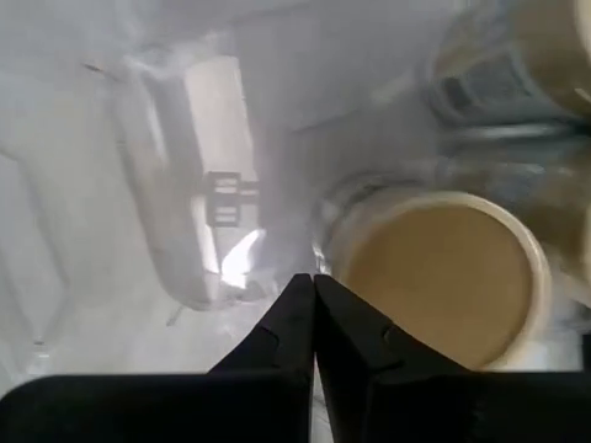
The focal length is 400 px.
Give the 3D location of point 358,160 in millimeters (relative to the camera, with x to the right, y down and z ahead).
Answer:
(34, -33, 220)

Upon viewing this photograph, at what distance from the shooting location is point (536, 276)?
11.3 cm

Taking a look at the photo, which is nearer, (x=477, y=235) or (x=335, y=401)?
(x=335, y=401)

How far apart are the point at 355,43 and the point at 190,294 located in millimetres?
166

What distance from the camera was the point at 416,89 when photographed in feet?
0.70

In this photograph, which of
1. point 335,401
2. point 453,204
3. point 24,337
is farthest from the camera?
point 24,337

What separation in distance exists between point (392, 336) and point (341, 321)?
10 millimetres

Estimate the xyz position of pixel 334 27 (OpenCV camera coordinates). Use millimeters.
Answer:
(20, -101, 208)

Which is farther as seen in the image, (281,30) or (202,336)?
(202,336)

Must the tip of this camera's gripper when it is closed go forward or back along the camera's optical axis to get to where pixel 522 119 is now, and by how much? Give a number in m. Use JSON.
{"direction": "forward", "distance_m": 0.038}

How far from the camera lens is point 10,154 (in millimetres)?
213

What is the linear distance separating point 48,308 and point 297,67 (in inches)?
7.88

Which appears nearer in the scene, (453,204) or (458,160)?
(453,204)

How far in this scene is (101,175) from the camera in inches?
8.55

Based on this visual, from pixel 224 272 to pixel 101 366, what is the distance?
0.10 meters

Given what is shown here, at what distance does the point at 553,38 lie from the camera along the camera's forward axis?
109mm

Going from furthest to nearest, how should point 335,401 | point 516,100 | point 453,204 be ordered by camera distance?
point 516,100 → point 453,204 → point 335,401

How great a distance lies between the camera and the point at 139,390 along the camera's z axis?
34 mm

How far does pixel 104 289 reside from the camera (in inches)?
9.01

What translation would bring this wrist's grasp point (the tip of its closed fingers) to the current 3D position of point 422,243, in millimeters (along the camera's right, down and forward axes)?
(30, -13, 4)

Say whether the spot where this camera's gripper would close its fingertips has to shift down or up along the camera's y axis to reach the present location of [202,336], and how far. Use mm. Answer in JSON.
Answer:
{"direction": "down", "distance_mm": 50}

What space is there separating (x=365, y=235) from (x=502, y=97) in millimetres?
79

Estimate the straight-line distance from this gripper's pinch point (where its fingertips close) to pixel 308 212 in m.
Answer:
0.12

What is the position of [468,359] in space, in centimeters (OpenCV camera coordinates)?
(5.0, 4.0, 11.7)

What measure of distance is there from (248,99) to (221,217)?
0.07 metres

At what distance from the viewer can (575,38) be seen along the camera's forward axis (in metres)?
0.10

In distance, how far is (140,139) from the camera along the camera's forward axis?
0.704 ft
